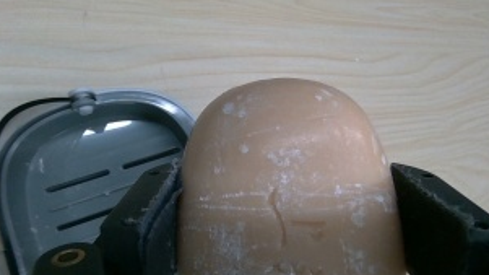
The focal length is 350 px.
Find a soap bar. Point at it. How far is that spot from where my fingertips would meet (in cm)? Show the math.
Where the fingertips would meet: pixel (287, 186), depth ≈ 11.2 cm
Soap bar: pixel (291, 267), depth ≈ 7.4 cm
Ahead = object depth − fingertip depth = 7.4 − 11.2 = -3.8 cm
Right of the fingertips ≈ -0.3 cm
Down from the fingertips ≈ 1.5 cm
Distance = √(ahead² + right² + down²) = √((-3.8)² + (-0.3)² + 1.5²) = 4.1 cm
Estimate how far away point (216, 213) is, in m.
0.079
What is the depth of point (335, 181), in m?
0.079
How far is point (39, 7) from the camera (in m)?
0.190
